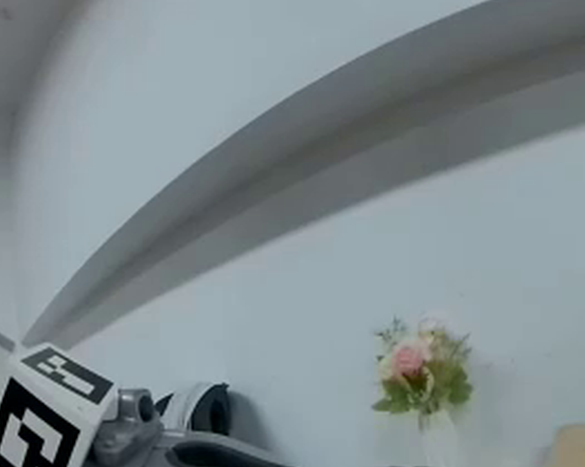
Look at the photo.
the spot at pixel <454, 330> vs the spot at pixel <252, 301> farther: spot at pixel <252, 301>
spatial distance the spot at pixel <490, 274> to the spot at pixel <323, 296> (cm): 33.4
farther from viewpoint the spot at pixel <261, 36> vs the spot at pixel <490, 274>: spot at pixel <261, 36>
